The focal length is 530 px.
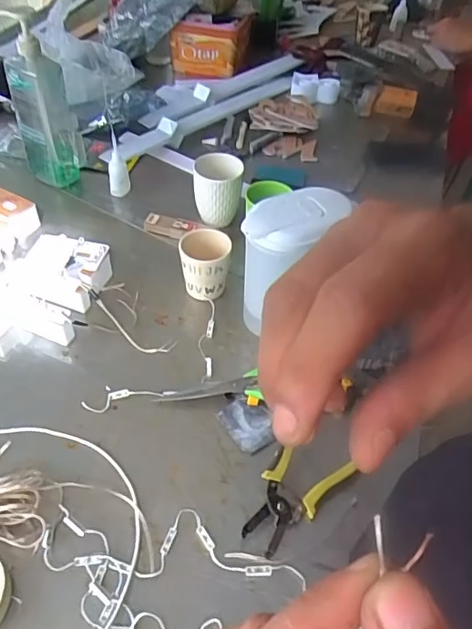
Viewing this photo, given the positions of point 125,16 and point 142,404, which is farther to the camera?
point 125,16

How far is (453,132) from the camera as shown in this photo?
1260 mm

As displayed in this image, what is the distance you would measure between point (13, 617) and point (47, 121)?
0.749 meters

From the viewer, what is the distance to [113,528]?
21.28 inches

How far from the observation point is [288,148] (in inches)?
42.95

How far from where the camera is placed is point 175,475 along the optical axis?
1.915 ft

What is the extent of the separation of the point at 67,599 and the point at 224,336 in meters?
0.362

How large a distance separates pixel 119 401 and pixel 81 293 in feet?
0.573

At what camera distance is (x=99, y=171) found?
39.75 inches

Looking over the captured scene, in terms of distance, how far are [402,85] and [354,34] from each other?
0.347 meters

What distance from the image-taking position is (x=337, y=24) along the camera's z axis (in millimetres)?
1544

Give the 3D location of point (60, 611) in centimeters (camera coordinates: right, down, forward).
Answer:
(-16.5, 27.9, 49.2)

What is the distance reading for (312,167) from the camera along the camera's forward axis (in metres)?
1.057

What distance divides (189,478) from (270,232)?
0.950 feet

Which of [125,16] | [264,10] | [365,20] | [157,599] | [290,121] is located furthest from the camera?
[264,10]

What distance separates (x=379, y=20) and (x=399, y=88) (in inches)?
15.25

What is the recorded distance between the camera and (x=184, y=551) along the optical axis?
53.4cm

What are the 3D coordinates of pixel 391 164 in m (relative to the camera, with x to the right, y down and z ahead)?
(0.322, -0.311, 1.098)

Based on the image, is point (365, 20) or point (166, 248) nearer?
point (166, 248)

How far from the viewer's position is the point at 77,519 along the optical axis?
541 mm

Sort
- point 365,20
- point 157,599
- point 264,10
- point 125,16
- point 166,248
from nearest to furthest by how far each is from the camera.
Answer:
point 157,599
point 166,248
point 125,16
point 365,20
point 264,10

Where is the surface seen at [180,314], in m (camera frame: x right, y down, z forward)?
(-0.080, 0.001, 0.764)

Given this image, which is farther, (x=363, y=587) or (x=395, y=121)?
(x=395, y=121)
